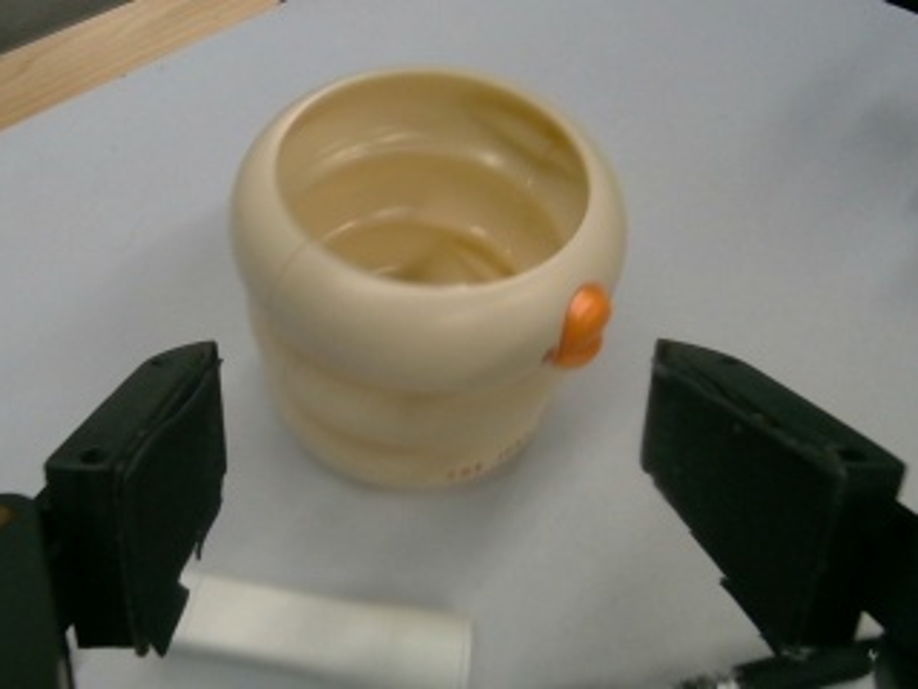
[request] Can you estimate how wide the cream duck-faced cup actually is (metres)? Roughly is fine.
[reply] Approx. 0.09 metres.
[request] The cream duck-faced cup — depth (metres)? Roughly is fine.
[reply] Approx. 0.20 metres.
